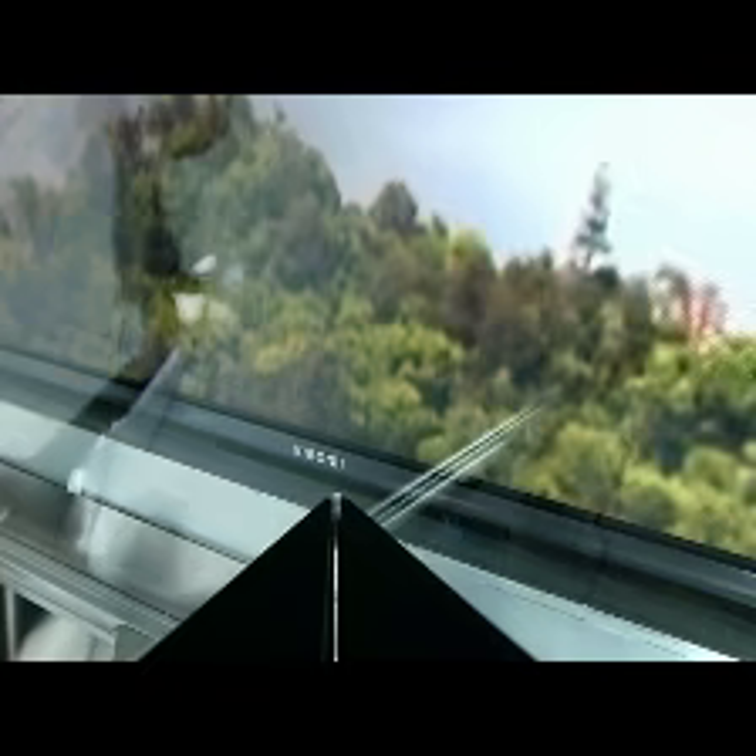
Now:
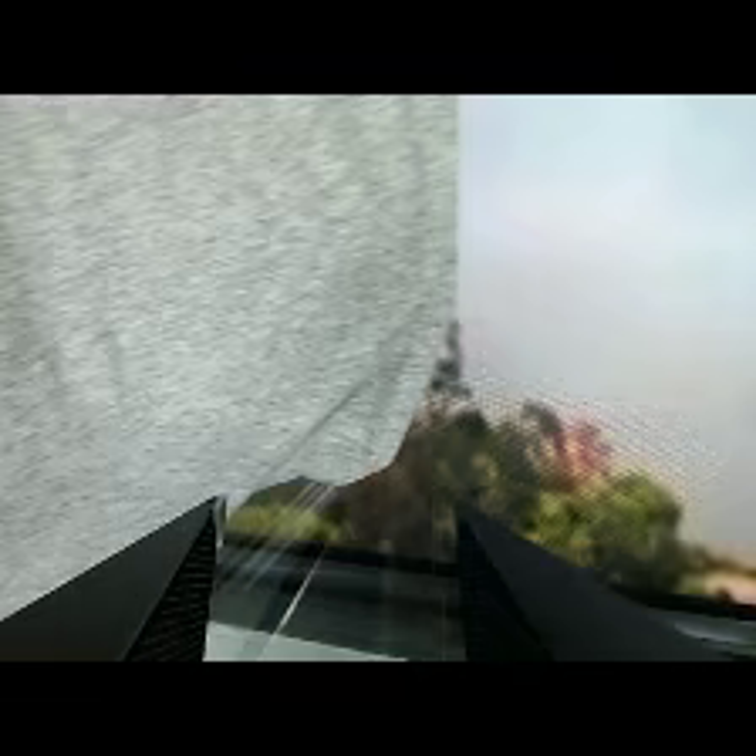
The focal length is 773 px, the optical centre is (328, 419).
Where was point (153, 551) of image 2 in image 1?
on the gripper
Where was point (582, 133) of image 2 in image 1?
out of view
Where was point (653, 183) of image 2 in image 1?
out of view
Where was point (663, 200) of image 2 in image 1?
out of view
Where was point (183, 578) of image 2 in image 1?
on the gripper
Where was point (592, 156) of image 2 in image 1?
out of view
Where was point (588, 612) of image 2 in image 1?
on the gripper
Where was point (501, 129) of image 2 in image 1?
out of view
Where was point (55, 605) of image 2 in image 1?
on the gripper
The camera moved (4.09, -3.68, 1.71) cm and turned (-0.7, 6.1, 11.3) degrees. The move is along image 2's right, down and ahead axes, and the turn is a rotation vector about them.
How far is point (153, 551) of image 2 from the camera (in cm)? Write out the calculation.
Same point in image 1: it moves with the camera, so can't triangulate
Estimated depth ≈ 16.0 cm
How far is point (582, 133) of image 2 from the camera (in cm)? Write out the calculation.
Same point in image 1: out of view, so can't triangulate
Estimated depth ≈ 19.3 cm
